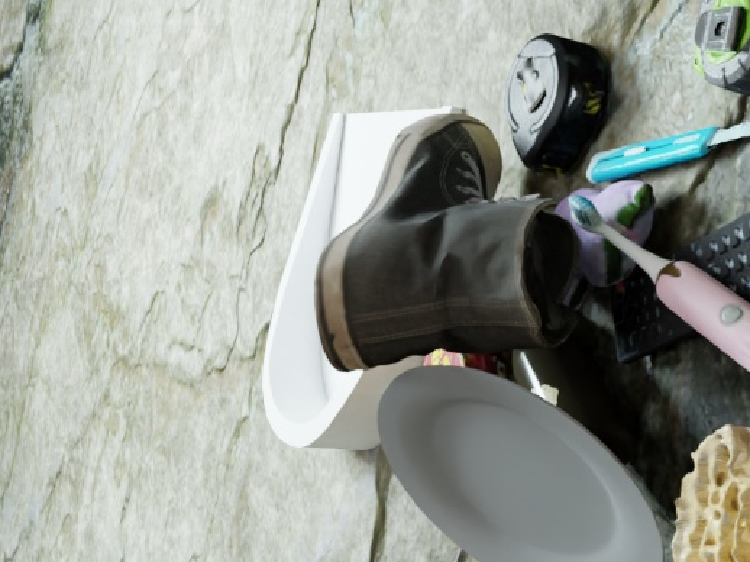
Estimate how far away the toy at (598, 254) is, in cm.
74.9
